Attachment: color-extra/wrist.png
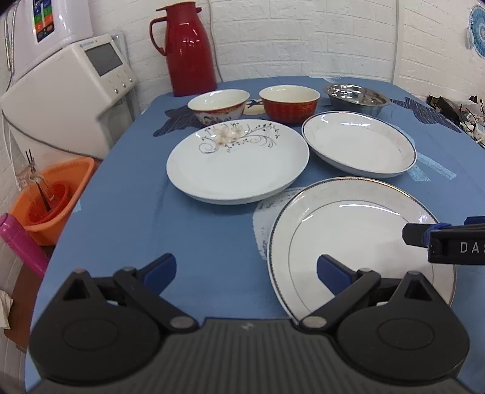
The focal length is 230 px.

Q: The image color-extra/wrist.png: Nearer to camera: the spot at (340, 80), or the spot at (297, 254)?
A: spot at (297, 254)
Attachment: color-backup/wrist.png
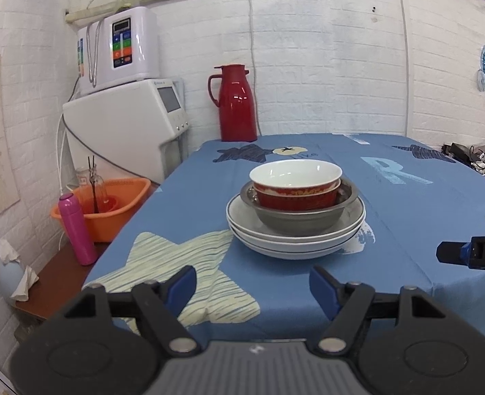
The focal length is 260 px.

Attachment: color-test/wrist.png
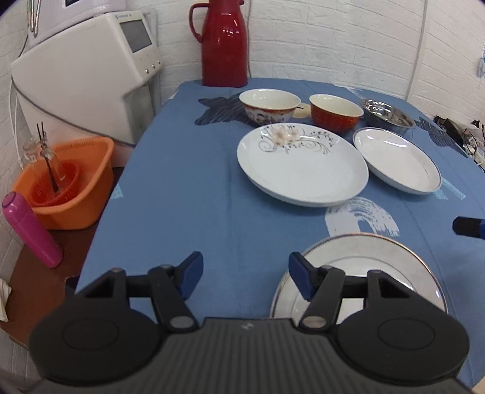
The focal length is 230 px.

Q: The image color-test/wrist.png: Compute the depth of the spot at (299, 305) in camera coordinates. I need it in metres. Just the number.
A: 0.159
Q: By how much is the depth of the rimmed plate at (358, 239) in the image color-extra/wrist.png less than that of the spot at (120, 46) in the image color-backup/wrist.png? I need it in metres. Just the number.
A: 0.499
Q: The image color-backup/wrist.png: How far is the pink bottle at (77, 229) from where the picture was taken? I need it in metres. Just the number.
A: 0.561
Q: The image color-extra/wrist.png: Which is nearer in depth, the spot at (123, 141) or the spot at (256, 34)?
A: spot at (123, 141)
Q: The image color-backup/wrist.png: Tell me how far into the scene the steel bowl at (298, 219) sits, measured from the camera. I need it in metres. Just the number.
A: 0.270
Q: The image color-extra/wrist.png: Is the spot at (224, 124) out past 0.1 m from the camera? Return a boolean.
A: true
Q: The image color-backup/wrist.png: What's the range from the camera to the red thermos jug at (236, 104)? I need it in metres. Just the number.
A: 0.870
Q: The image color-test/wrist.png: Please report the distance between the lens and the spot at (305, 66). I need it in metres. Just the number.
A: 0.649
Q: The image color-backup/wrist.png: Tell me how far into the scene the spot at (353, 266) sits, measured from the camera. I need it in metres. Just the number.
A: 0.266
